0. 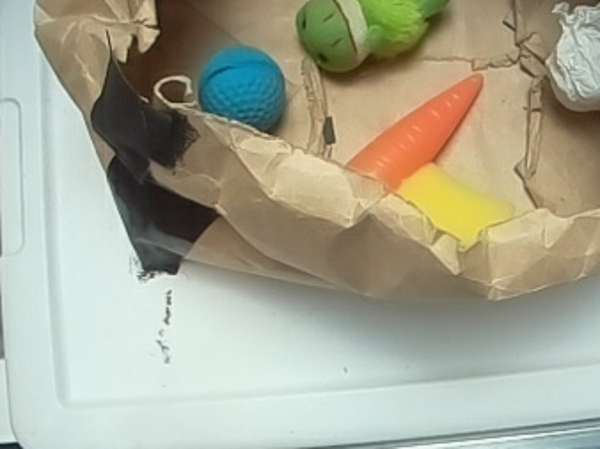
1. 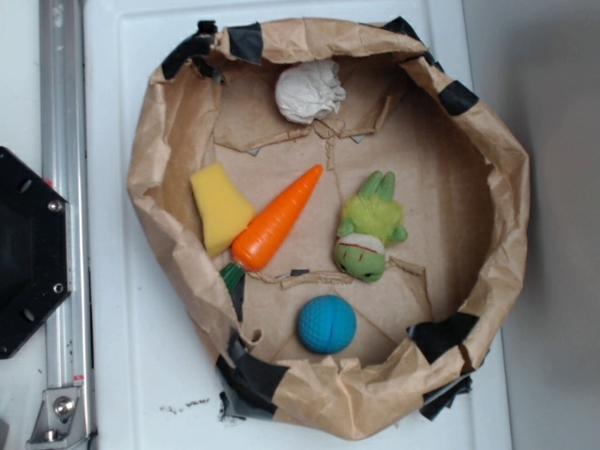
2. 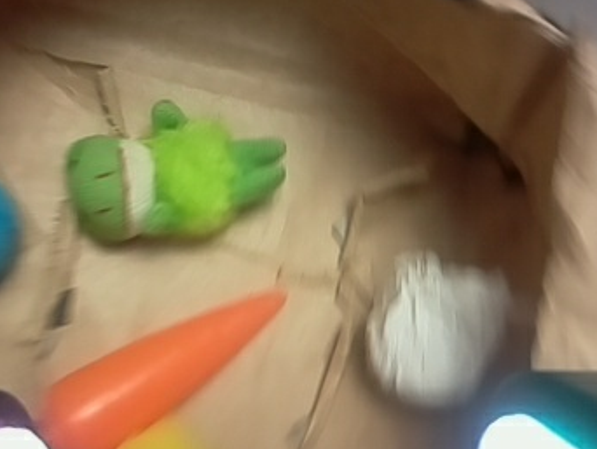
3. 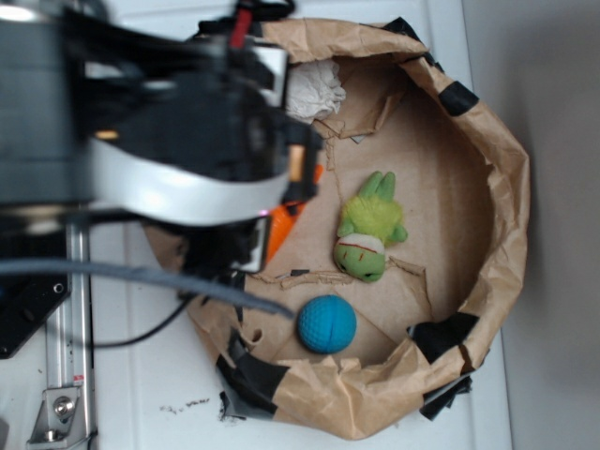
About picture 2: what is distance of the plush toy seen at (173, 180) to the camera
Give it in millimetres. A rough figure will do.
199

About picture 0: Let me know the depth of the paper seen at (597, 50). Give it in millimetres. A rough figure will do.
251

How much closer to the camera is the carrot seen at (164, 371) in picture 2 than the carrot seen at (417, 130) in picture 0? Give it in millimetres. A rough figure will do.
95

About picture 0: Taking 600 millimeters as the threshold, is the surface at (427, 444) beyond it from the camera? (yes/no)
no

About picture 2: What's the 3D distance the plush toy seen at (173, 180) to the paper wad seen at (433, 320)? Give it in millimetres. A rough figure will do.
100

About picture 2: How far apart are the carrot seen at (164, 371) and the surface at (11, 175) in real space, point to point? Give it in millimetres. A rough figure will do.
97

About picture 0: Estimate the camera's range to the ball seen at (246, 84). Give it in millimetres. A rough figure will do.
282

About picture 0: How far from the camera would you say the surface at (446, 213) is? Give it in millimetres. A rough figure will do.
266

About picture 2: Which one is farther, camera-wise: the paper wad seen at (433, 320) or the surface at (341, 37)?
surface at (341, 37)

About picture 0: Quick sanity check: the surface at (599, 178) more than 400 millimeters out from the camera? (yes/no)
no

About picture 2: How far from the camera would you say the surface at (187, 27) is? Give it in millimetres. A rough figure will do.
240

